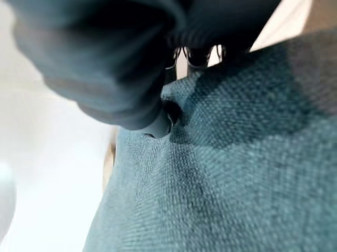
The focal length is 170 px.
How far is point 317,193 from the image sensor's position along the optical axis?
0.055m

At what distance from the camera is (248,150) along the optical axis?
7.4cm

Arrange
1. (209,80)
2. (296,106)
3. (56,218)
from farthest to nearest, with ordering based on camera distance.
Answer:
1. (56,218)
2. (209,80)
3. (296,106)

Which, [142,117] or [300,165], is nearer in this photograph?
[300,165]

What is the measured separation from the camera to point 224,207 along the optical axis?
78 millimetres

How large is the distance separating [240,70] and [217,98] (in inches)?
0.66

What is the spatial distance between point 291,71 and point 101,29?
7.6 cm

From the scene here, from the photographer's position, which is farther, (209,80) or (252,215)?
(209,80)

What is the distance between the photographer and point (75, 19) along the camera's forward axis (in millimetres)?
39

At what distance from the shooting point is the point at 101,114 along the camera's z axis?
2.83 inches

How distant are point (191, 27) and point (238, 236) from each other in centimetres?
8.6

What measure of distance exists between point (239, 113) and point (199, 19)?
0.147 feet

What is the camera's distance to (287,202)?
2.40 inches

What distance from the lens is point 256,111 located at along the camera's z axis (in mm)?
76

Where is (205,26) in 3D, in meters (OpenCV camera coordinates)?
(0.017, -0.041, 0.063)

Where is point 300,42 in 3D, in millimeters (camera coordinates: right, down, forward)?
(60, -39, 70)

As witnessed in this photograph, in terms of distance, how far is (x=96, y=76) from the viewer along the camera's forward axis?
0.052 metres
